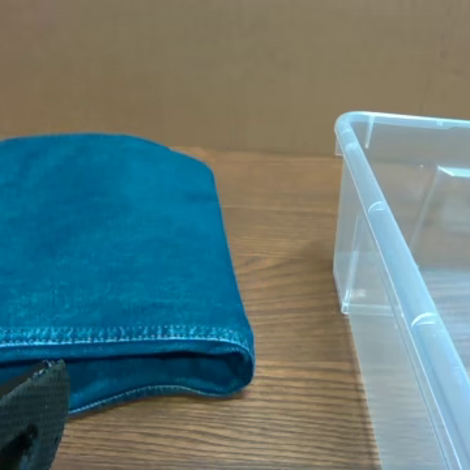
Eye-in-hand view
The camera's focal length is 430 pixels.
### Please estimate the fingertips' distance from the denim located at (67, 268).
22.0 centimeters.

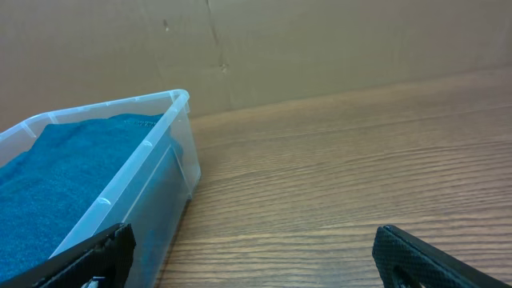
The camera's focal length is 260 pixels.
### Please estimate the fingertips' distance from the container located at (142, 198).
18.8 centimeters.

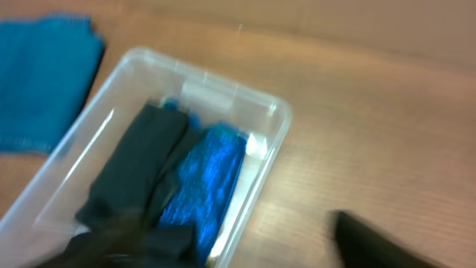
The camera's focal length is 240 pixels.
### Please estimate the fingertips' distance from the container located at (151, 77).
36.3 centimeters.

